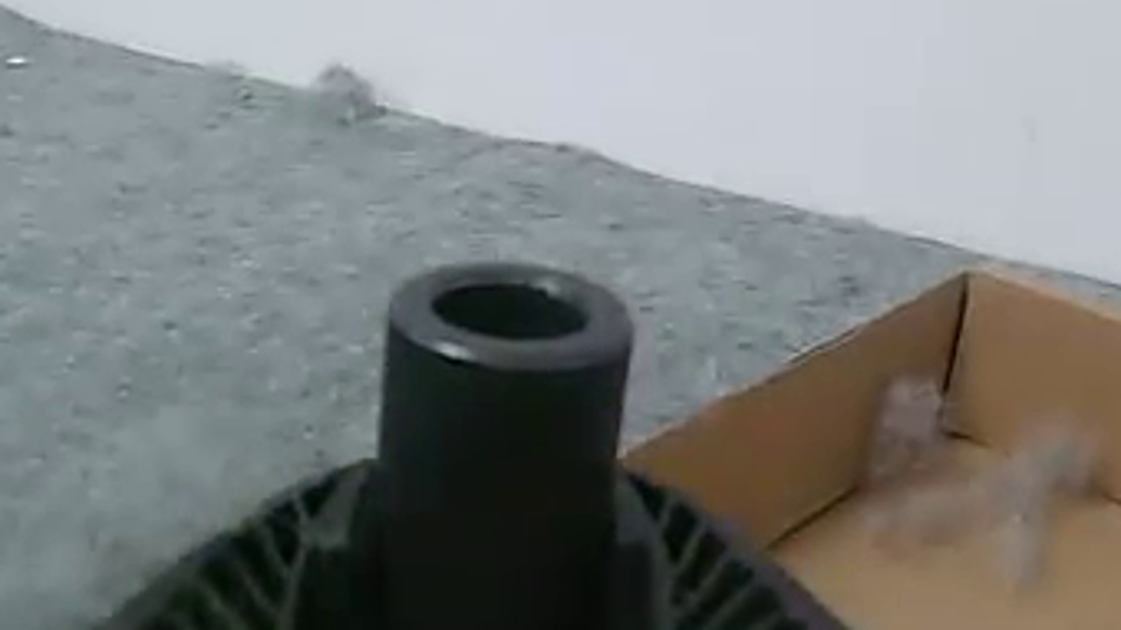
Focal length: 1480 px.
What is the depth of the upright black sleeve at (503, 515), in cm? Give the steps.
True size ≈ 1.9 cm
Opposite edges: (372, 506), (612, 523)
Apparent size = √((612 - 372)² + (523 - 506)²) = 241 px
Depth = focal length × true size / apparent size = 1480 × 1.9 / 241 = 11.7 cm
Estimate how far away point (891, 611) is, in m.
0.29
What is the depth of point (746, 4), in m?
0.53
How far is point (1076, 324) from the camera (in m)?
0.33
